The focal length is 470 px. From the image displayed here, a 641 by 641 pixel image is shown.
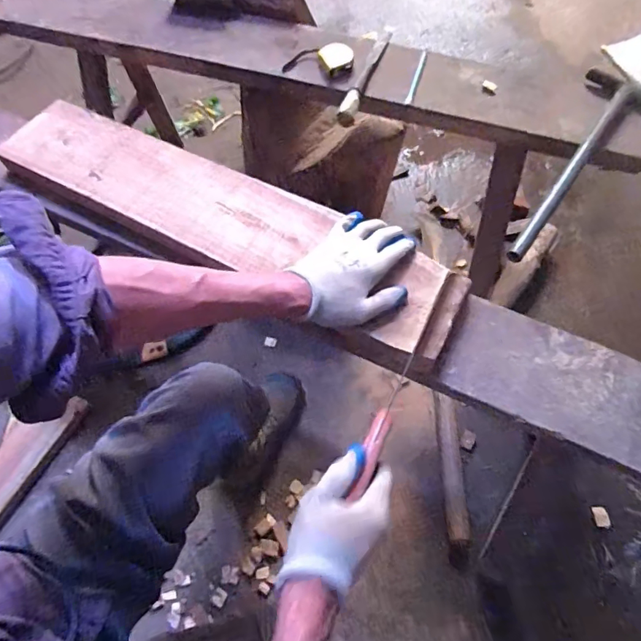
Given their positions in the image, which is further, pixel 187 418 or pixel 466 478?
pixel 466 478

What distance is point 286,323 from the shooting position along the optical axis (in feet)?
3.598

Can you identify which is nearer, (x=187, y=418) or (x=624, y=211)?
(x=187, y=418)

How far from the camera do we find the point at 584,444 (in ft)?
1.632

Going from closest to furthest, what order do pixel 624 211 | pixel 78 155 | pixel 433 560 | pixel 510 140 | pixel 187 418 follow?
pixel 187 418 → pixel 78 155 → pixel 510 140 → pixel 433 560 → pixel 624 211

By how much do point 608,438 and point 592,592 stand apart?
51.3 centimetres

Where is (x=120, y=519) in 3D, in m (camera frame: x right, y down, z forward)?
(-0.201, 0.200, 0.468)

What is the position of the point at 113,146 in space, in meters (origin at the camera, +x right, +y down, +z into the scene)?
(-0.302, -0.253, 0.683)

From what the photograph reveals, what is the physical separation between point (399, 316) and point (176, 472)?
297 millimetres

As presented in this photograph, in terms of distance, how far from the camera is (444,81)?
795mm

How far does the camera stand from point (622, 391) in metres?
0.529

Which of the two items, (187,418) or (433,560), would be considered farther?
(433,560)

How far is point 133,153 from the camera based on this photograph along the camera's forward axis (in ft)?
2.227

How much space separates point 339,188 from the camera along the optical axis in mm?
1001

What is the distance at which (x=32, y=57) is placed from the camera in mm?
1536

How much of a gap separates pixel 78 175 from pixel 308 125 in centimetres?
52.7

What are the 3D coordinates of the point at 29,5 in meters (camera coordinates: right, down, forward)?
(-0.560, -0.606, 0.904)

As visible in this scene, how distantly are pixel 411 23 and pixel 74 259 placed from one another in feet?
5.762

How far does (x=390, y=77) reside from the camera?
791 mm

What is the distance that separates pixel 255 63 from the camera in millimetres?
809

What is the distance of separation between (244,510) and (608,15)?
7.037 feet

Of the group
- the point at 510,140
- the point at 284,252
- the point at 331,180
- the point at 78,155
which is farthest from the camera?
the point at 331,180

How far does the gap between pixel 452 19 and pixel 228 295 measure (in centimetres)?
161.7
